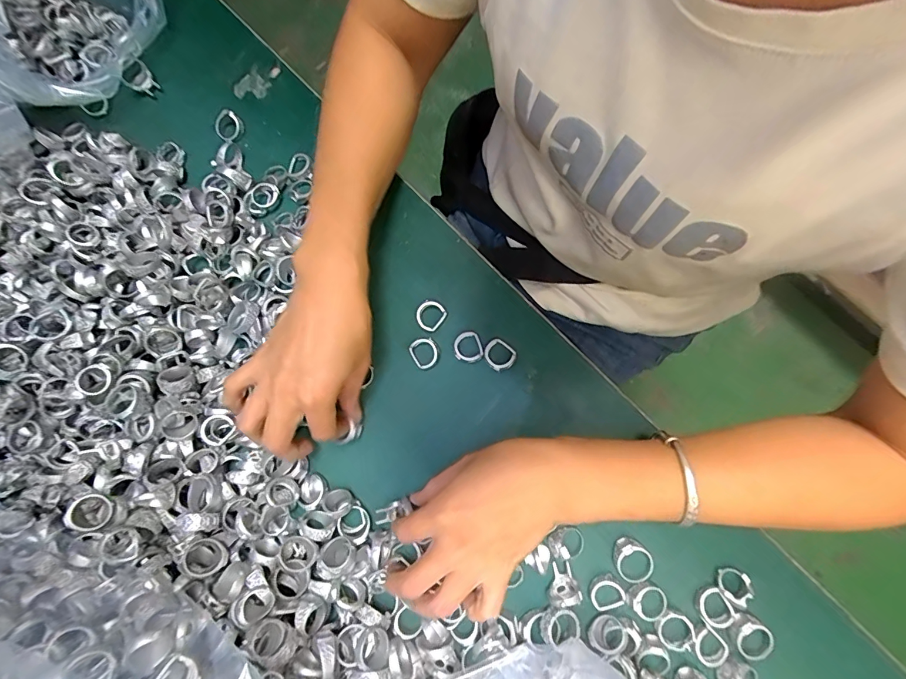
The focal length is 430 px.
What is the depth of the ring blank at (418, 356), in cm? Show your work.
Edge pixels: (423, 337), (423, 370)
Real span ≈ 2.6 cm
Span in pixels = 370 − 337 = 33 px
Distance = focal length × real span ÷ span in pixels = 430 × 2.6 ÷ 33 = 33.9 cm
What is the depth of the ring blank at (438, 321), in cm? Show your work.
Edge pixels: (415, 314), (447, 314)
Real span ≈ 2.6 cm
Span in pixels = 447 − 415 = 32 px
Distance = focal length × real span ÷ span in pixels = 430 × 2.6 ÷ 32 = 34.9 cm
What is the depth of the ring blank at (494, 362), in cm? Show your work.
Edge pixels: (486, 345), (511, 366)
Real span ≈ 2.6 cm
Span in pixels = √((511 − 486)² + (366 − 345)²) = 33 px
Distance = focal length × real span ÷ span in pixels = 430 × 2.6 ÷ 33 = 33.9 cm
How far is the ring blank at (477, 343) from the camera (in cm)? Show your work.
Edge pixels: (468, 331), (468, 362)
Real span ≈ 2.5 cm
Span in pixels = 362 − 331 = 31 px
Distance = focal length × real span ÷ span in pixels = 430 × 2.5 ÷ 31 = 34.7 cm
